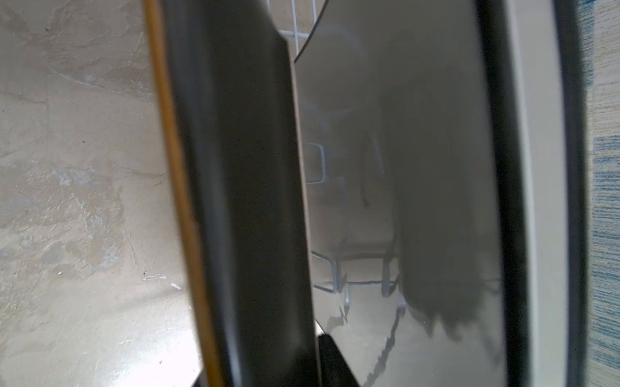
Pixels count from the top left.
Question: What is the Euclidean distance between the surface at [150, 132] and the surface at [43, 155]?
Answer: 7.1 centimeters.

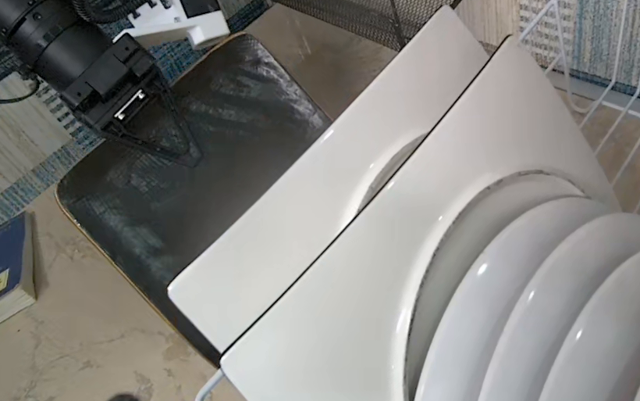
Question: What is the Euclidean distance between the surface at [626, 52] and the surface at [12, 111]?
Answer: 71.7 centimeters.

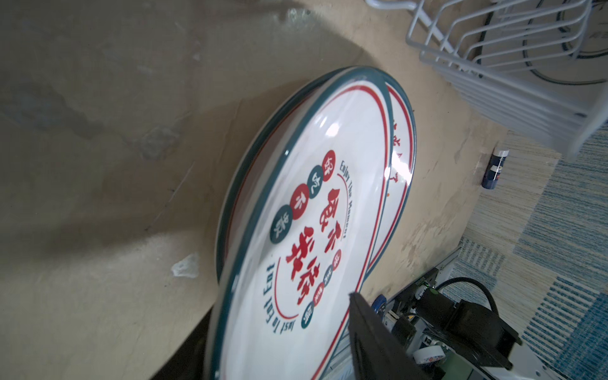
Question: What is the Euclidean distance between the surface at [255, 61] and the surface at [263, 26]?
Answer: 1.6 centimeters.

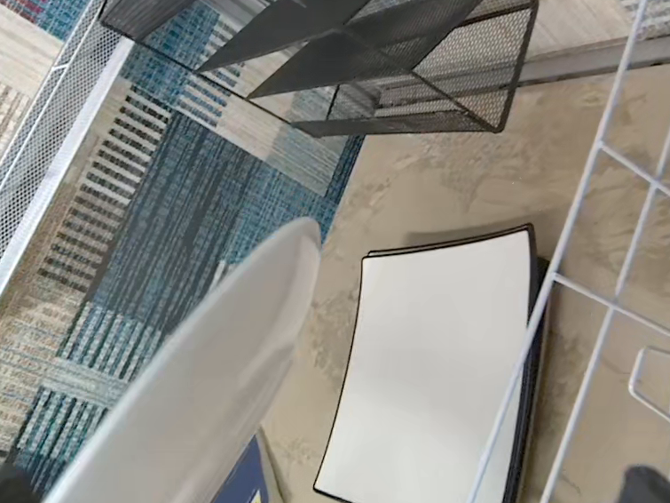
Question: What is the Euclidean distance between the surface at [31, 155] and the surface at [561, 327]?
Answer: 57.2 centimeters.

